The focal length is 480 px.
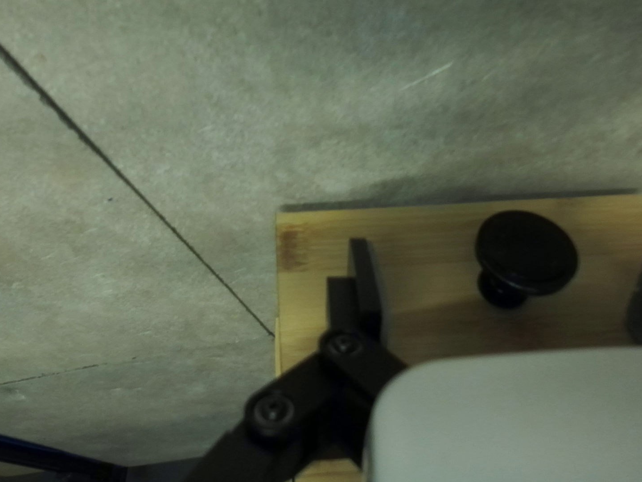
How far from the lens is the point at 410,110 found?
15.8 centimetres

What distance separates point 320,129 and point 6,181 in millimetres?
115

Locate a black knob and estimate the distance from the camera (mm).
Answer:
(524,255), 152 mm

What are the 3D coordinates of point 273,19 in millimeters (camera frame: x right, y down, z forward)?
(-13, -60, 128)

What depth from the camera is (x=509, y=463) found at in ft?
0.213

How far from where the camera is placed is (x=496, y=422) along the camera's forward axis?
0.232 ft

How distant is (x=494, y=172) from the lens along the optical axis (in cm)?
18.8

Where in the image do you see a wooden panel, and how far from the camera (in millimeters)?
[424,236], 183 millimeters

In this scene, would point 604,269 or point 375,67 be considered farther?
point 604,269

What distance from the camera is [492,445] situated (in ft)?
0.222

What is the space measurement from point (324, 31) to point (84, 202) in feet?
0.369

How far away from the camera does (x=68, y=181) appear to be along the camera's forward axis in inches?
6.70

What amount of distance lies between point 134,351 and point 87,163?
172mm

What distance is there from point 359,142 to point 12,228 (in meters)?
0.144

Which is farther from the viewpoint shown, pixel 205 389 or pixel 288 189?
pixel 205 389

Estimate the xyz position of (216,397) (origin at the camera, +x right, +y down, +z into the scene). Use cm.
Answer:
(-8.7, 13.0, 39.4)

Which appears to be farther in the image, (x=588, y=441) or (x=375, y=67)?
(x=375, y=67)

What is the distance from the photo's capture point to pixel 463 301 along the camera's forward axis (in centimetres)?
16.9

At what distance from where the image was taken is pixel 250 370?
0.348m
